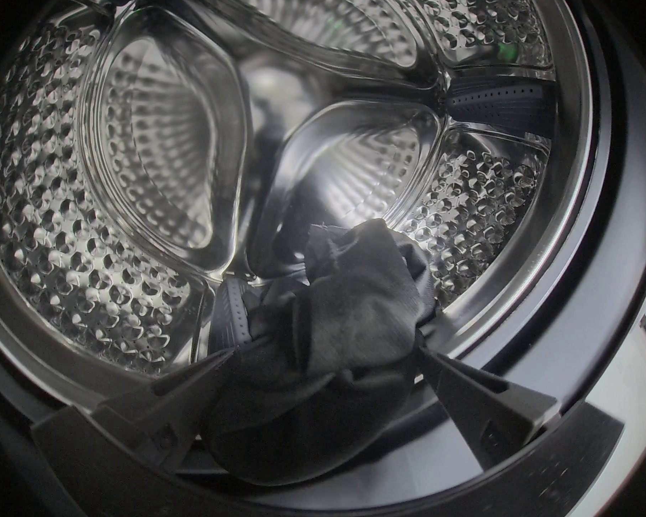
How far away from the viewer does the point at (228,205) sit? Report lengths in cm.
21.6 cm.
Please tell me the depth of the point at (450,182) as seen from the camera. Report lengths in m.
0.228 m.
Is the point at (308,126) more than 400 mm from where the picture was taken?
Nope.
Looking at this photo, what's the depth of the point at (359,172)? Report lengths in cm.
25.4 cm.
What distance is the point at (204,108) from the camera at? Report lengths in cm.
14.4 cm.
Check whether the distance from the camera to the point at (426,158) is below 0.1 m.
Nope.
